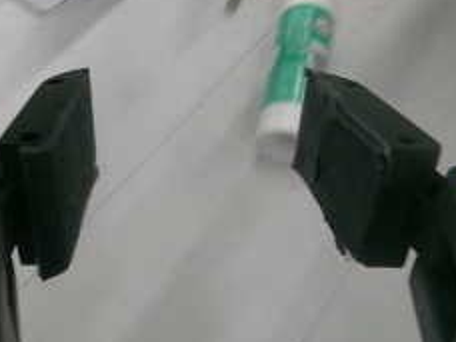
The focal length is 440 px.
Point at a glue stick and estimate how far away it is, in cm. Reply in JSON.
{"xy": [305, 31], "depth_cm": 19.0}
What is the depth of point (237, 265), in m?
0.17
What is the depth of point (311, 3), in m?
0.20
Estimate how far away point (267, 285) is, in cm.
16.3
